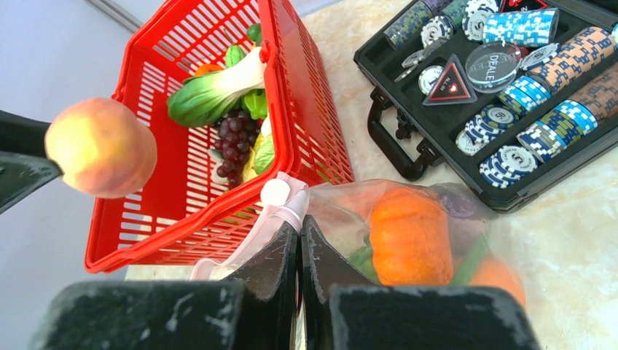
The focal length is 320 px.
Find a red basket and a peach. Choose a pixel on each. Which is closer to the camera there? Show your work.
Red basket: pixel (306, 138), depth ≈ 31.1 cm
Peach: pixel (100, 148), depth ≈ 22.3 cm
Comparison: 22.3 < 31.1
Answer: peach
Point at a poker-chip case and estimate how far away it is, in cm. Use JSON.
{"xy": [396, 149], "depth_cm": 45.0}
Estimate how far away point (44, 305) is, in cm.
67.5
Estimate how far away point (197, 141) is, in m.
0.606
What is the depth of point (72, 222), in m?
0.725
